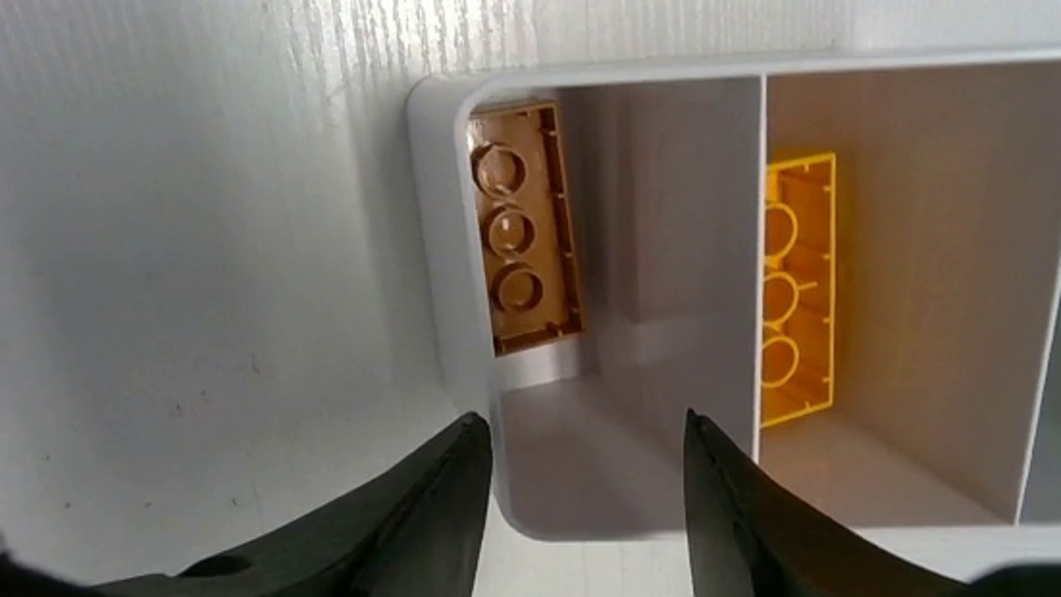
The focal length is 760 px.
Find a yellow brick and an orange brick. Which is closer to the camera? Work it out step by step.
Yellow brick: at (800, 284), depth ~ 17.9 cm
Orange brick: at (524, 226), depth ~ 20.0 cm
Comparison: 17.9 < 20.0
Closer to the camera: yellow brick
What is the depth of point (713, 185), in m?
0.144
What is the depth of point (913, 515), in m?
0.162
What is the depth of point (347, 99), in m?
0.184
